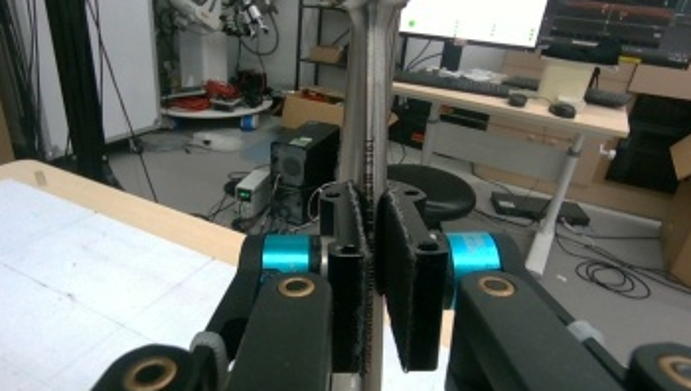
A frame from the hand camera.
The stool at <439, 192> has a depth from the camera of 123 cm.
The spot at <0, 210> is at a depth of 53 cm.
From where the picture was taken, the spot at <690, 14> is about 148 cm away.
